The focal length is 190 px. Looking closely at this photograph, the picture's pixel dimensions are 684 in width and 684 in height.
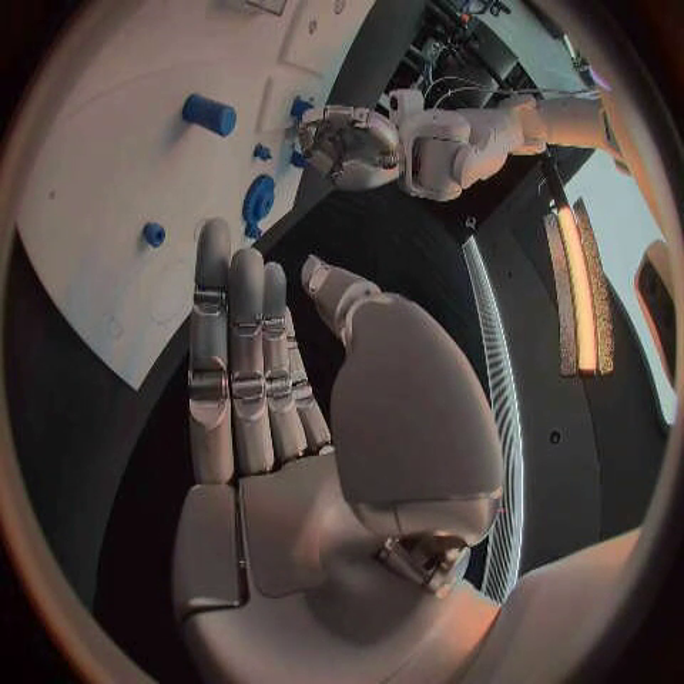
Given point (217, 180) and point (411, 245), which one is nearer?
point (217, 180)

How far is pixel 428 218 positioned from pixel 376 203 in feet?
2.802

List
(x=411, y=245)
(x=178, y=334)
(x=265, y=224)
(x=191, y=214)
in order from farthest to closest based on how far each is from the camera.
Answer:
(x=411, y=245)
(x=265, y=224)
(x=178, y=334)
(x=191, y=214)

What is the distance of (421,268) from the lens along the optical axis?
4.654 feet

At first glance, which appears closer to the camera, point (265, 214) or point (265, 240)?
point (265, 214)

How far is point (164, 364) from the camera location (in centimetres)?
20.1

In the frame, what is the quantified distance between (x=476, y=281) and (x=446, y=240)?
1.747 feet

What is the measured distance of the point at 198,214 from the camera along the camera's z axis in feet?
0.479

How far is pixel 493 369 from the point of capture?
1.236 meters

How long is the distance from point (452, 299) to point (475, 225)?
1450mm

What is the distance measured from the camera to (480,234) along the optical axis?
2.006 metres

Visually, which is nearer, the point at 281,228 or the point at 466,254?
the point at 281,228

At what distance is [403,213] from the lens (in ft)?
5.480

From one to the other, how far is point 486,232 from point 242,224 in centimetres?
288.8

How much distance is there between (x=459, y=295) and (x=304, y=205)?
1.669 meters

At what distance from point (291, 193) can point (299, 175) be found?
33 millimetres

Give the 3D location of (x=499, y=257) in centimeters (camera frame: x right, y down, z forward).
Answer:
(183.2, -77.6, 162.4)

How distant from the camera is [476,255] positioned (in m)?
1.909

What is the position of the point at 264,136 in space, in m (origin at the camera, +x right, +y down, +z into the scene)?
(-0.085, -0.194, 0.165)

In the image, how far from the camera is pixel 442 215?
2.128 metres

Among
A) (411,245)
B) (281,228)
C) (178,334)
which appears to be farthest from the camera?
(411,245)

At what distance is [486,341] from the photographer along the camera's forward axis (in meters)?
1.393

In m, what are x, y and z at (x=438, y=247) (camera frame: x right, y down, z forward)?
(1.049, -0.797, 1.742)
